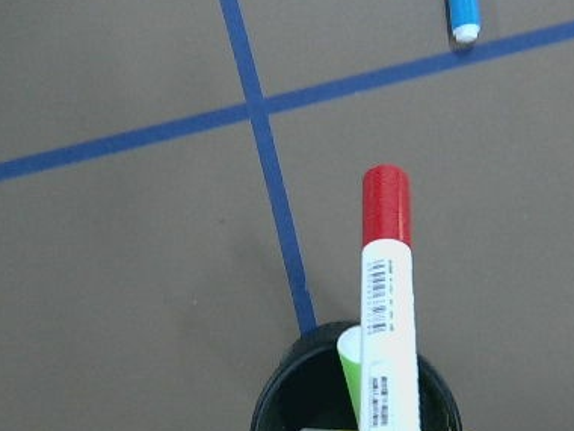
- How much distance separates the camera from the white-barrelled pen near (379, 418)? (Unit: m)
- approx. 0.167 metres
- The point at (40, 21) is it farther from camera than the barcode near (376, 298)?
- yes
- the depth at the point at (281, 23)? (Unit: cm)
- approx. 39.9 centimetres
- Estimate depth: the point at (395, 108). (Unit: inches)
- approx. 15.5 inches
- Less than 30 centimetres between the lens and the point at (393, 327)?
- yes
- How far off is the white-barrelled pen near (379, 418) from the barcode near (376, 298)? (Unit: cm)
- approx. 3.4 centimetres
